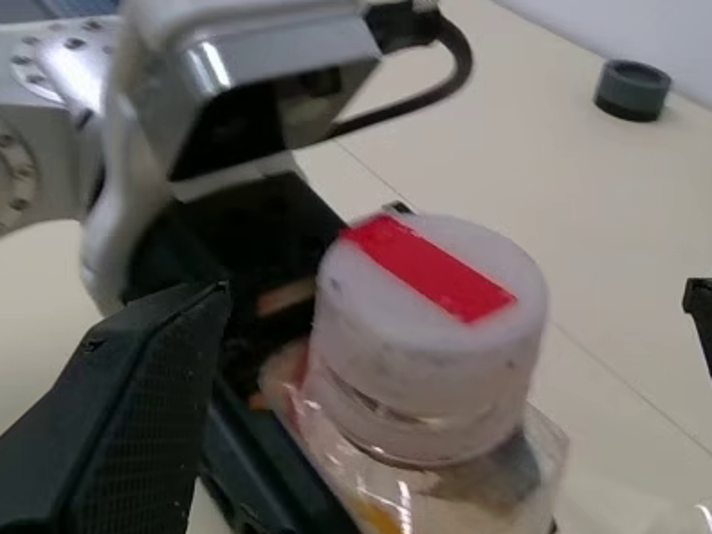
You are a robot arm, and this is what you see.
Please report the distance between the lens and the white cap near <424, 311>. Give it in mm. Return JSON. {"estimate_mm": 107}
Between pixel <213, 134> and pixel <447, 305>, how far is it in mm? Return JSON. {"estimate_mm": 53}
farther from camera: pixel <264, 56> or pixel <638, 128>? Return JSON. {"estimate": "pixel <638, 128>"}
